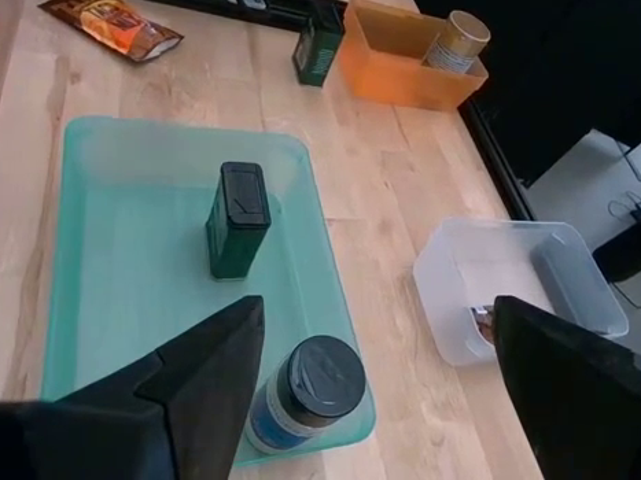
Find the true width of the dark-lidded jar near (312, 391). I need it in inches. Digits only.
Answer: 1.6
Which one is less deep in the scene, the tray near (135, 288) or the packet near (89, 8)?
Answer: tray
